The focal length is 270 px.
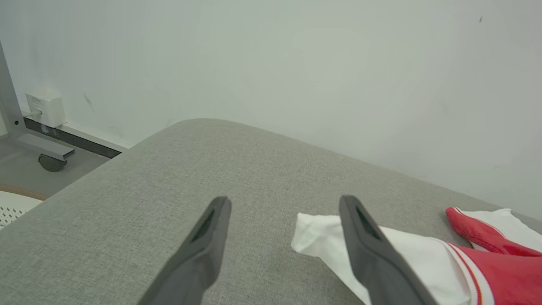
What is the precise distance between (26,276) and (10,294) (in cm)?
1.4

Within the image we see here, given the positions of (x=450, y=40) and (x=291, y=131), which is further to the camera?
(x=291, y=131)

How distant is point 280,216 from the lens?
257 millimetres

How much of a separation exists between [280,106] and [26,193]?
0.509m

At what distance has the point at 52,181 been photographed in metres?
0.708

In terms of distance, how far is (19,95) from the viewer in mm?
815

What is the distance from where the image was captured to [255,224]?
244 millimetres

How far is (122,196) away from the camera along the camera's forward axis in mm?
260

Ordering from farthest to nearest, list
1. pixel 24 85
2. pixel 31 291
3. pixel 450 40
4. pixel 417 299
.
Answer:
pixel 24 85, pixel 450 40, pixel 31 291, pixel 417 299

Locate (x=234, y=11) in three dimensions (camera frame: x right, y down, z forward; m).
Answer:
(-0.073, -0.282, 0.560)

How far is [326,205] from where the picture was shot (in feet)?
0.930

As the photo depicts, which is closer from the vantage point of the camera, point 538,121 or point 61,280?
point 61,280

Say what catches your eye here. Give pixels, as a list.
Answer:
- sleeve (411,253)

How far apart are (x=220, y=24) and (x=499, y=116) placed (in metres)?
0.577

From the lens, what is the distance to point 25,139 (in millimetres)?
737

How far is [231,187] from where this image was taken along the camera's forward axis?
11.26 inches

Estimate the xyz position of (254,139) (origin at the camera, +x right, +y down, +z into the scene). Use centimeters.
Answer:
(-2.5, -1.9, 40.6)

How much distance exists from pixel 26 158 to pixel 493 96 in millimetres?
1144
